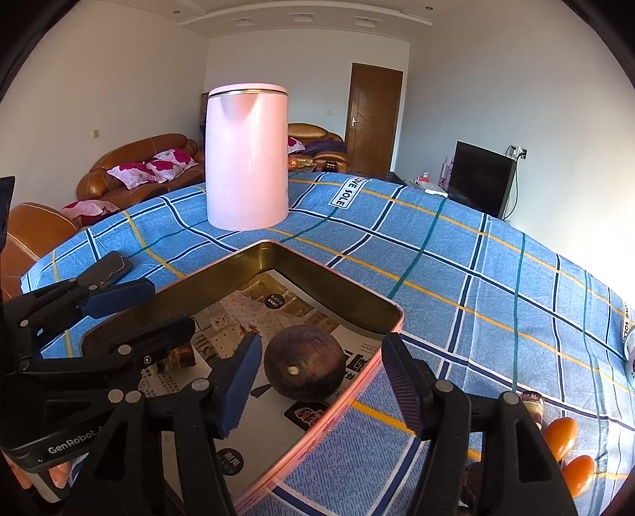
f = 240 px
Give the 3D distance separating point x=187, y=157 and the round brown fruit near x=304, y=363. About 309.6 centimeters.
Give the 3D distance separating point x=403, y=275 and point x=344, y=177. About 23.6 centimeters.
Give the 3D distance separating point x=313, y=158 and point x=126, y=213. About 298.1 centimeters.
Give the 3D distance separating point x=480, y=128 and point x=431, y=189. About 75.1 centimeters.
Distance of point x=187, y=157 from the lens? About 236.8 centimeters.
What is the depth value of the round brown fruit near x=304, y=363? About 12.5 centimeters.
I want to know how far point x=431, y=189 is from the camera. About 188.1 centimeters.
